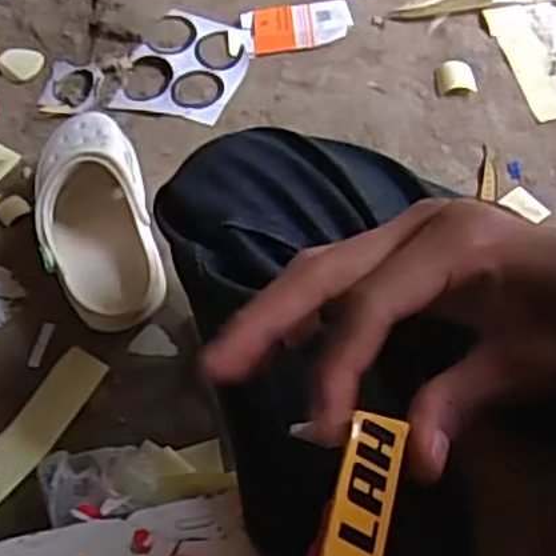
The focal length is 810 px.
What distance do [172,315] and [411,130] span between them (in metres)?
0.31

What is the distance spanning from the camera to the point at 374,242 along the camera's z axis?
0.29 m

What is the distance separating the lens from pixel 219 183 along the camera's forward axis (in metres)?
0.54

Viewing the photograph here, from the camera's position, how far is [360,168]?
0.53 metres

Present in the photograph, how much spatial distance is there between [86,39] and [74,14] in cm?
4.2

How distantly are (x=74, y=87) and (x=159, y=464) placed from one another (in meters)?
0.47

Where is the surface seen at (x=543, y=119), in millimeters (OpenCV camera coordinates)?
(276, -162, 841)

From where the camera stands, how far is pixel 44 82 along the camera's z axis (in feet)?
3.14

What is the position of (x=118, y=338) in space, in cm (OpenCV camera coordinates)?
(-13.8, 5.4, 71.8)

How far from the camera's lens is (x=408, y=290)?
0.26 metres

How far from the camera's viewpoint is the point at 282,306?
0.900 ft

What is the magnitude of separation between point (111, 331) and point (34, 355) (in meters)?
0.08

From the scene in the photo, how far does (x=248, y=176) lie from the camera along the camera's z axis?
53.3 cm

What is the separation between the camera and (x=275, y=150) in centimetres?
54.7

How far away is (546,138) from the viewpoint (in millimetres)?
819

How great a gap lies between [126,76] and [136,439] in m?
0.42

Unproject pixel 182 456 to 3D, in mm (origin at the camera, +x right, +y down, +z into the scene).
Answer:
(-79, 150, 676)

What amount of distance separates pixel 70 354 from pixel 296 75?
38.3 cm
